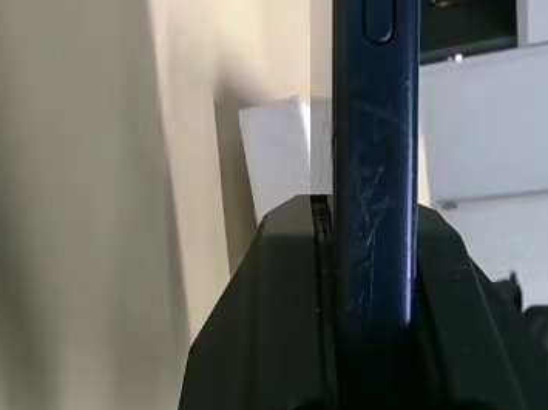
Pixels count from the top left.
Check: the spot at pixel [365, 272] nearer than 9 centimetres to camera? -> Yes
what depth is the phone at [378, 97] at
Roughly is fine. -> 6 centimetres
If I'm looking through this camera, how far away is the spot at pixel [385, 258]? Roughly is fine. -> 6 centimetres
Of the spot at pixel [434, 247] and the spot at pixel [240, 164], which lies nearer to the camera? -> The spot at pixel [434, 247]
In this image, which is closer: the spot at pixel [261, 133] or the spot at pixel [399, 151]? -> The spot at pixel [399, 151]
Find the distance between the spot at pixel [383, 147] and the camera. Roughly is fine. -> 6 centimetres
